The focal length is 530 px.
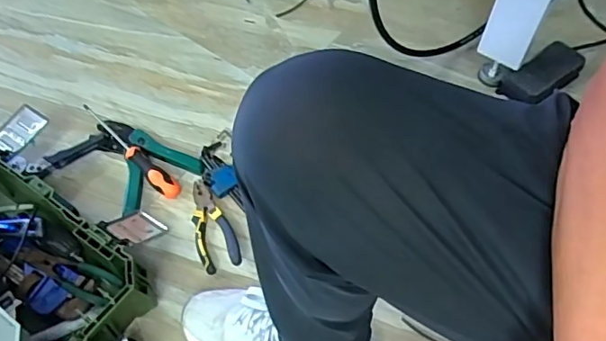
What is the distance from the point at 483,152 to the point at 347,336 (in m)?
0.299

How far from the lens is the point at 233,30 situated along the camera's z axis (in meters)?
1.120

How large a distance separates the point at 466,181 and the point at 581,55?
0.922 meters

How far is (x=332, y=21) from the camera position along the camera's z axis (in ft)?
3.758

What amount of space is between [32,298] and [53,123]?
343 mm

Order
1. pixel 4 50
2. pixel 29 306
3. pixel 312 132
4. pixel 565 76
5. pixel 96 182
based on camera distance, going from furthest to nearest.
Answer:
1. pixel 4 50
2. pixel 565 76
3. pixel 96 182
4. pixel 29 306
5. pixel 312 132

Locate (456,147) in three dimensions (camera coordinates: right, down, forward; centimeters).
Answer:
(8.9, -1.4, 30.8)

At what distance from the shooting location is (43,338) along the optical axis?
0.708 meters

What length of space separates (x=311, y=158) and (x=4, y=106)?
89.3cm

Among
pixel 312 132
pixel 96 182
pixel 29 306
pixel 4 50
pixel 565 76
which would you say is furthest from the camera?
pixel 4 50

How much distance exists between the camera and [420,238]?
31.8 centimetres

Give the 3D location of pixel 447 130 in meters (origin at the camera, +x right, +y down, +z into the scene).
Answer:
(0.085, -0.024, 0.313)

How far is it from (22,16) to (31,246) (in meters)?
0.637

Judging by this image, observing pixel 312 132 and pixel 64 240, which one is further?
pixel 64 240

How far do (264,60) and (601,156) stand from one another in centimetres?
85.0

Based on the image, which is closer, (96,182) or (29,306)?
(29,306)

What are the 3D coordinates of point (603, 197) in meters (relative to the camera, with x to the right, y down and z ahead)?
(0.152, 0.014, 0.268)

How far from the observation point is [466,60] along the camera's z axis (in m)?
1.051

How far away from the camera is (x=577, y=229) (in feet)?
0.915

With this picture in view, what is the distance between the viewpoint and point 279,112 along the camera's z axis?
323mm

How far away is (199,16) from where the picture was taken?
1.150 meters

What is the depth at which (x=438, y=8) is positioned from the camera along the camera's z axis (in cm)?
116.0
